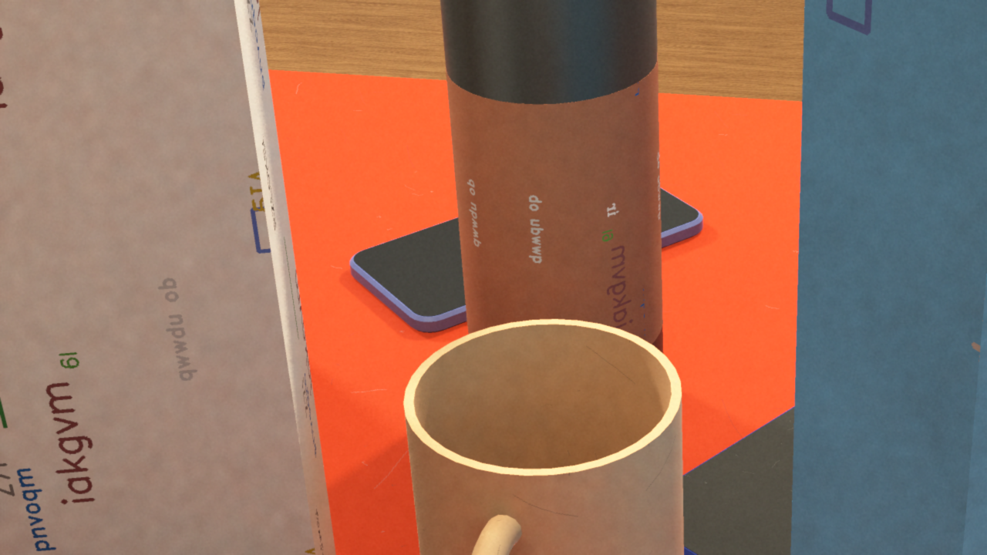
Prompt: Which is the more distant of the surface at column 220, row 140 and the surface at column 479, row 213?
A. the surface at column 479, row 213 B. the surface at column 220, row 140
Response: A

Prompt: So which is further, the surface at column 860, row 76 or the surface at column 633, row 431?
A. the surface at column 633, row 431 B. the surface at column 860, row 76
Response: A

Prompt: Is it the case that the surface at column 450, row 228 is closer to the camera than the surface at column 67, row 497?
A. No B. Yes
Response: A

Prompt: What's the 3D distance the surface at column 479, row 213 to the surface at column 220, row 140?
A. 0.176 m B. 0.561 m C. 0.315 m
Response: A

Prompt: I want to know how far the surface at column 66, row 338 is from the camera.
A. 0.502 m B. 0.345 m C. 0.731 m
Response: A

